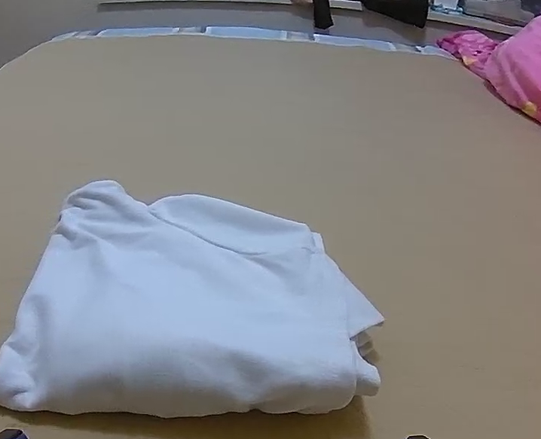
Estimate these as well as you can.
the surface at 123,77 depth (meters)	1.192
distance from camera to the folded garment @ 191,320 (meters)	0.379
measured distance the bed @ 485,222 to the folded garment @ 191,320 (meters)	0.474
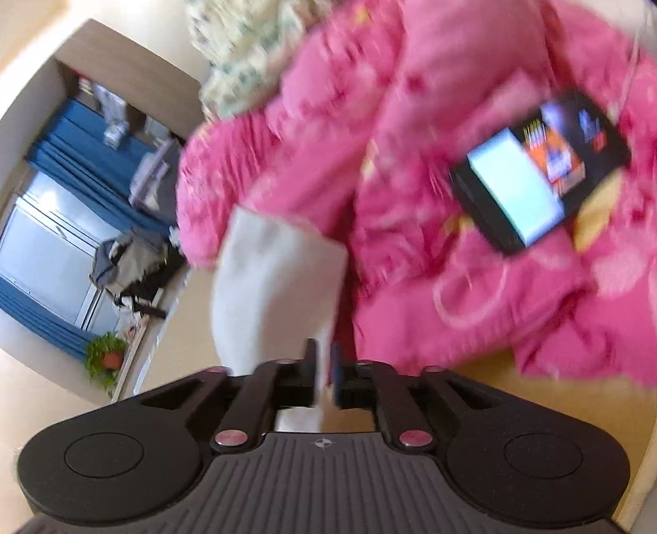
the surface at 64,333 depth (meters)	2.013
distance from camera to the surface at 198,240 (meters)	0.960
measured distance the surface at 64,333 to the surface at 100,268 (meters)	0.851
